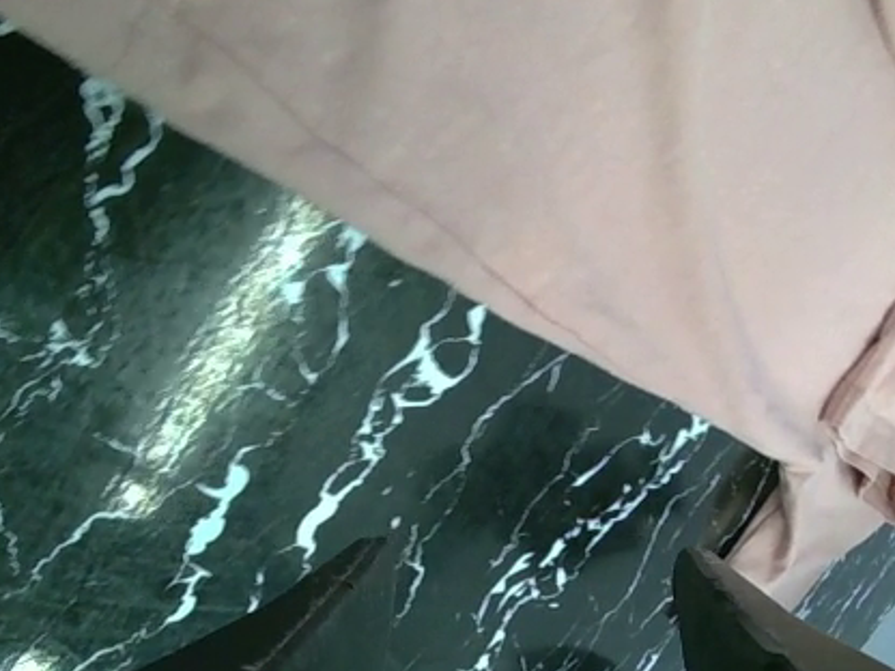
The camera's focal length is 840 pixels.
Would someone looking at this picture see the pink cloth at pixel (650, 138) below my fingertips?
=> No.
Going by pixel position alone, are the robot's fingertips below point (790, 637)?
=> No.
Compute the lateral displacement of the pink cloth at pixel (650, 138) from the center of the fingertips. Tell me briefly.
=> For the pink cloth: 3.2 centimeters right.
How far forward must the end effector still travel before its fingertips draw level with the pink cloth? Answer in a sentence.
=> It's 15.1 centimeters.
